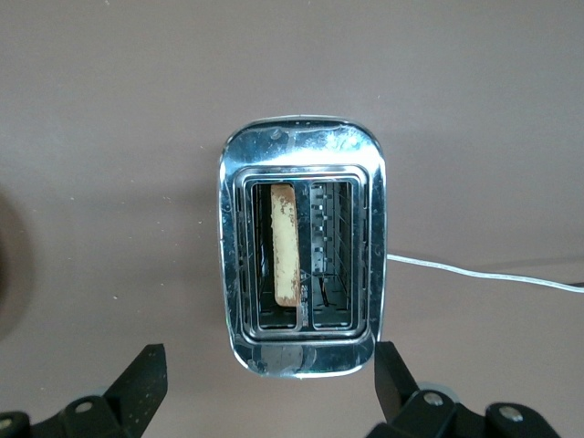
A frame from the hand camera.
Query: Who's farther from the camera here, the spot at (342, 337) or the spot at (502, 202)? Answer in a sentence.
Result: The spot at (502, 202) is further away.
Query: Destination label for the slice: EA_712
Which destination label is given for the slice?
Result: The destination label for the slice is EA_712.
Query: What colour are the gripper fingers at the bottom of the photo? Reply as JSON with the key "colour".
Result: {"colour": "black"}
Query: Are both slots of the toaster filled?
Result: No, only the left slot has something in it.
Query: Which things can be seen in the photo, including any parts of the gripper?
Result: There is a shiny two-slot toaster with a pale slice in one slot, a white cord, and two black gripper fingers on a grey surface.
